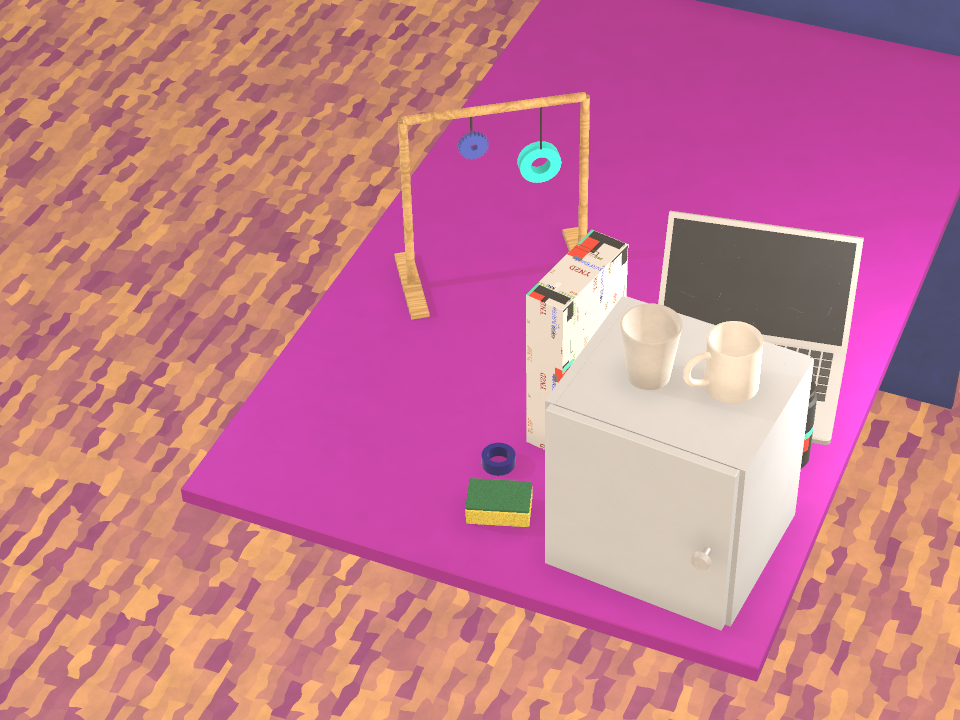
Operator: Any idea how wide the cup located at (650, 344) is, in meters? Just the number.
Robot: 0.07
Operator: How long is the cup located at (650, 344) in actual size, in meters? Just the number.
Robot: 0.11
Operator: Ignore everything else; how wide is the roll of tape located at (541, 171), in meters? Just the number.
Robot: 0.06
